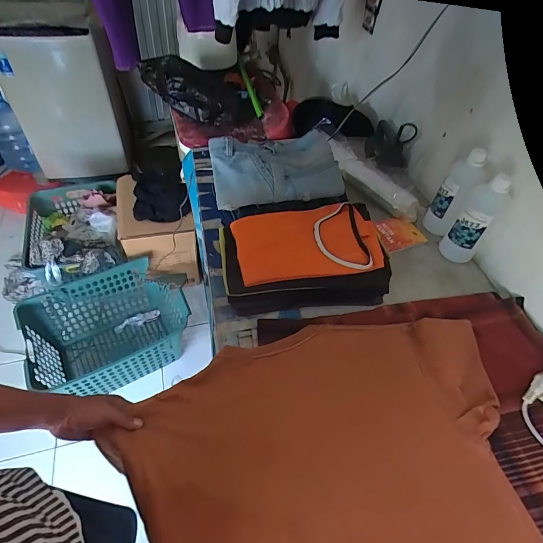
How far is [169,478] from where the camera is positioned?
548 millimetres

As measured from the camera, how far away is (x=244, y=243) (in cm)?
72.5

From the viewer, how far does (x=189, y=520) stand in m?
0.519

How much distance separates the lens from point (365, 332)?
720 millimetres

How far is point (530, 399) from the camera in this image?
2.122 ft

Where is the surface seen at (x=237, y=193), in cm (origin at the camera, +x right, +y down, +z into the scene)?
(-7.3, -16.9, 76.8)

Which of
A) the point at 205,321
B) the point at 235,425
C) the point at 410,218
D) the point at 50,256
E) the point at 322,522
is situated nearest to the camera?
the point at 322,522

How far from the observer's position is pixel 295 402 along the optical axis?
63.5 cm

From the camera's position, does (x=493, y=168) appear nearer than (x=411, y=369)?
No

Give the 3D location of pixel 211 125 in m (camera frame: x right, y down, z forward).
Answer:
(-0.199, -0.482, 1.175)

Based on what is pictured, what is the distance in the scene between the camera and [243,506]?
0.539m

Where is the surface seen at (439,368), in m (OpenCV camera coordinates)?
(0.321, 0.185, 0.678)

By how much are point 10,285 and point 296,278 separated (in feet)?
5.143

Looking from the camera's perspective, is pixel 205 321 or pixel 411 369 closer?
pixel 411 369

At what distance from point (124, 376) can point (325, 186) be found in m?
0.997

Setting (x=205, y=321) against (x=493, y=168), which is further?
(x=205, y=321)

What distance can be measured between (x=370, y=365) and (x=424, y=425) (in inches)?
5.20

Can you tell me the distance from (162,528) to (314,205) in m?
0.669

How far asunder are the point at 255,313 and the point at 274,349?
9.2 centimetres

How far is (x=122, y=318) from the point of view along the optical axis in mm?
1565

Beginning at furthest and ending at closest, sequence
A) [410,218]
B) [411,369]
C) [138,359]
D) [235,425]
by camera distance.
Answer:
[138,359], [410,218], [411,369], [235,425]

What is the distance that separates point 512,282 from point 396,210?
324 mm

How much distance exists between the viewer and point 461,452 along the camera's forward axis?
586mm
